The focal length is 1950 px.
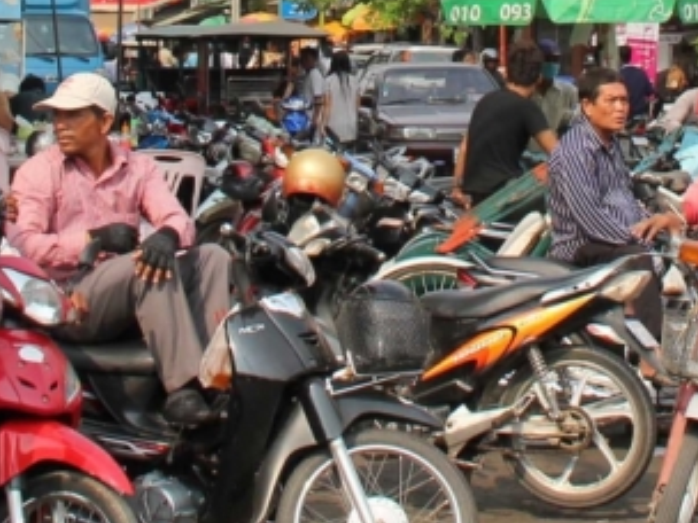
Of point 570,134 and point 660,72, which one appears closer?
point 570,134

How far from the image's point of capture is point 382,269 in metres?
8.86

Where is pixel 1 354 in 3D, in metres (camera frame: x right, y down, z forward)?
(-0.95, 0.26, 5.29)

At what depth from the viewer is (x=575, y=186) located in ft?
27.5

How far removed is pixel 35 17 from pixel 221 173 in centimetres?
2180

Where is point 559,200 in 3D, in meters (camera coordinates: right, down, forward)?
(0.89, -0.26, 8.47)

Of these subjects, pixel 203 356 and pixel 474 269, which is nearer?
pixel 203 356

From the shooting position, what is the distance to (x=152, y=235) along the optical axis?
5753mm

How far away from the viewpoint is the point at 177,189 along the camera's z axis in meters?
12.8

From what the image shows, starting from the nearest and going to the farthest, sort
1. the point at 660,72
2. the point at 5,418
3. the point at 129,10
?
the point at 5,418 < the point at 660,72 < the point at 129,10

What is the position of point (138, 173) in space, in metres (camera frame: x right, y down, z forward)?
(-0.67, -0.28, 6.26)

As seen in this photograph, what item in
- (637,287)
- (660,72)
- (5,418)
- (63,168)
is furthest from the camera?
(660,72)

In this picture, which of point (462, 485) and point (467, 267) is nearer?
point (462, 485)

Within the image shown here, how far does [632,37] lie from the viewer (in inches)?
1217

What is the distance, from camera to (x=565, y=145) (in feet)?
27.7

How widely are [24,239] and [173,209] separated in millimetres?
483

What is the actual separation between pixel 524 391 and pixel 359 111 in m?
17.9

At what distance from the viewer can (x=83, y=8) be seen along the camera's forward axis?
3356 cm

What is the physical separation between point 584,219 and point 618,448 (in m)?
1.11

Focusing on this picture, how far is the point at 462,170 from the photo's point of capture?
10813 millimetres

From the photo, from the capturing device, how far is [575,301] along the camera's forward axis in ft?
24.2

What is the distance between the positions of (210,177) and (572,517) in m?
2.90

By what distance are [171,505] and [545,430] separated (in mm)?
2096
